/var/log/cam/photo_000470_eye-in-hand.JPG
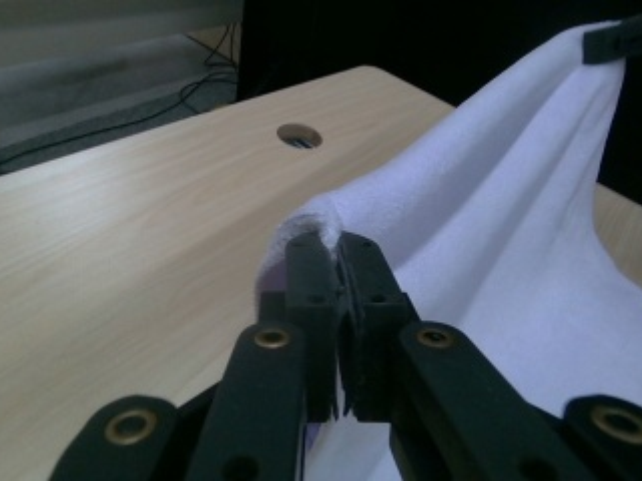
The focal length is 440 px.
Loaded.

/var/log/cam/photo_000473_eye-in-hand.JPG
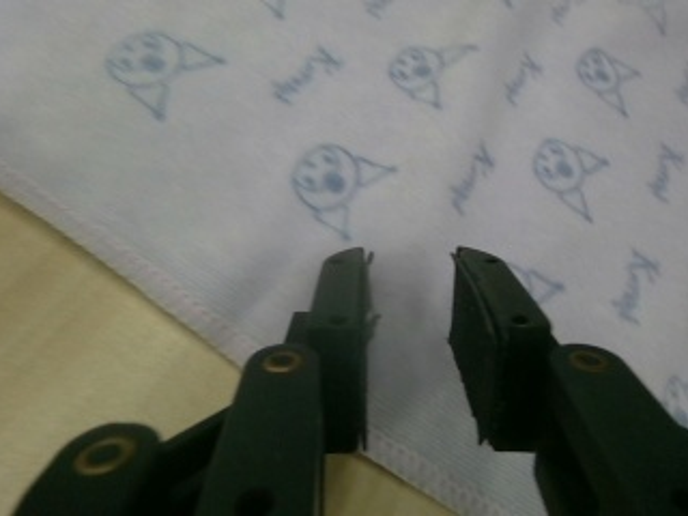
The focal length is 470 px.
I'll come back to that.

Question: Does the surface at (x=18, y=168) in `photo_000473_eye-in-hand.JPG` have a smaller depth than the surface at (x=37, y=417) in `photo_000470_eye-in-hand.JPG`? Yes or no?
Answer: yes

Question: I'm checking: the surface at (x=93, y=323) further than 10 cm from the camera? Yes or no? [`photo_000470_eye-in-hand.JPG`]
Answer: yes

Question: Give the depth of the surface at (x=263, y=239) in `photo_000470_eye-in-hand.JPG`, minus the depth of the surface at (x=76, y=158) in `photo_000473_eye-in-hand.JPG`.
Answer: 23.3 cm

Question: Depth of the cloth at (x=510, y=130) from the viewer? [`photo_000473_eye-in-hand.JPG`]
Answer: 17.0 cm

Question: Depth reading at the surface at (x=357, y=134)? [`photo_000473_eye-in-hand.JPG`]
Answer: 14.5 cm

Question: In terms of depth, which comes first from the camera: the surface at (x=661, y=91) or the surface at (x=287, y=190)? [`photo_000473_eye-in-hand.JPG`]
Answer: the surface at (x=287, y=190)

